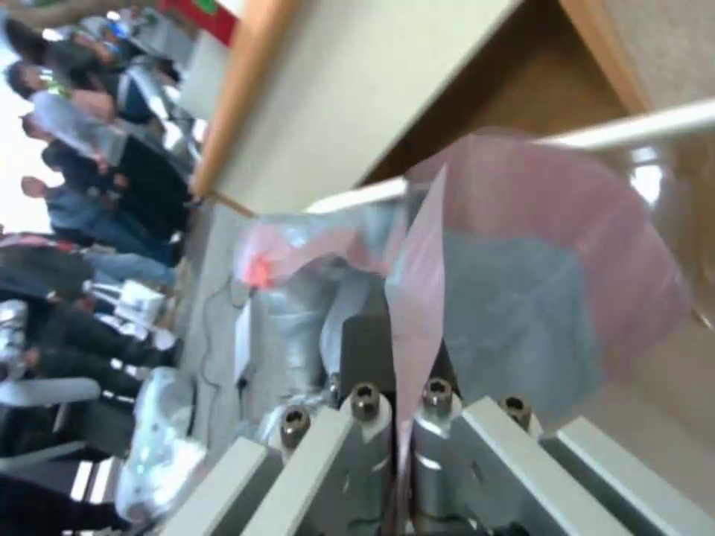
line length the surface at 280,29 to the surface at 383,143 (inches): 6
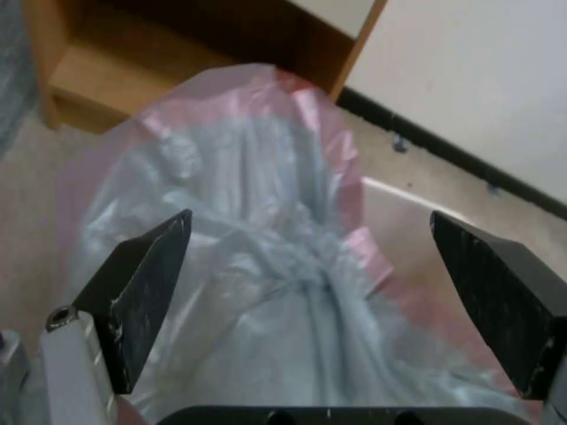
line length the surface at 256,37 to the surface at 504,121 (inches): 30
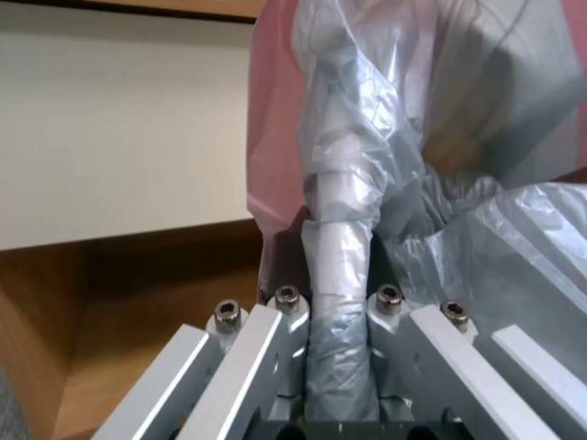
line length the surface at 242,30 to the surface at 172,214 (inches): 5
